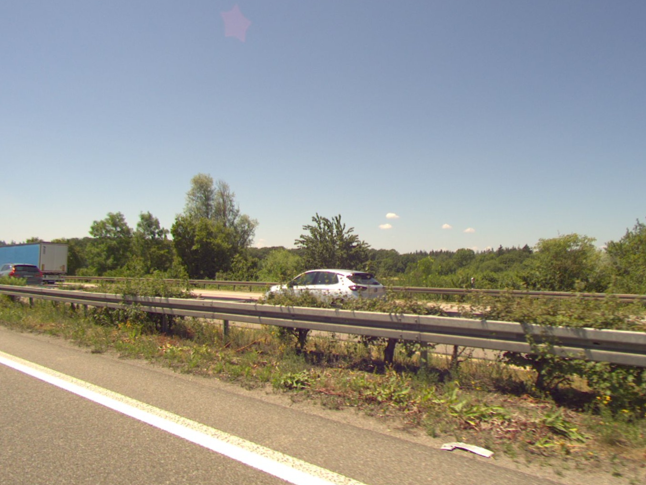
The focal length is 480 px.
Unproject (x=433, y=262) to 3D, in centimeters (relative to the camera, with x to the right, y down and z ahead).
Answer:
(754, 135, 3235)

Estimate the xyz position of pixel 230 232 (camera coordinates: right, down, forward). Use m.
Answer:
(-10.01, -1.03, 51.56)

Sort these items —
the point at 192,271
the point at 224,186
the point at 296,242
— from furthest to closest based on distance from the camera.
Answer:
the point at 224,186 → the point at 192,271 → the point at 296,242

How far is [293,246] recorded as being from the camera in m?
44.4

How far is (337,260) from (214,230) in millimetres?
14477

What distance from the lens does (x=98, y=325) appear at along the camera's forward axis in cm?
1127

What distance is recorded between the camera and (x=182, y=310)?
28.6ft

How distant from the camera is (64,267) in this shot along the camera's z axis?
45.7 meters

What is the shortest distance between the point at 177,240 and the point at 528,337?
151 feet

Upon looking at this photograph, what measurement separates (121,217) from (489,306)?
7094 centimetres

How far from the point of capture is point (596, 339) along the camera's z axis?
14.1ft

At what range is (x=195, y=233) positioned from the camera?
47051 millimetres

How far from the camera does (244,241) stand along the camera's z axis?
52607 millimetres

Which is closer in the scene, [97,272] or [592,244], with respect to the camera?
[592,244]

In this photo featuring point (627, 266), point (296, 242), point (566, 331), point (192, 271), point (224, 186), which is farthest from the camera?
point (224, 186)

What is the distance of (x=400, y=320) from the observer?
5660mm

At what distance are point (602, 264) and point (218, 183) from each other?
1507 inches

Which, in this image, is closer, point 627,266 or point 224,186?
point 627,266

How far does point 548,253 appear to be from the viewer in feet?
87.1

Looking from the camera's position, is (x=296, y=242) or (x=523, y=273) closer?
(x=523, y=273)

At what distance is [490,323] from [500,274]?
22.8m

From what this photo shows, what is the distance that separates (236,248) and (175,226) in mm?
8353

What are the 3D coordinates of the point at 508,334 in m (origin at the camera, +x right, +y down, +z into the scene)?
(1.92, 0.93, 4.86)
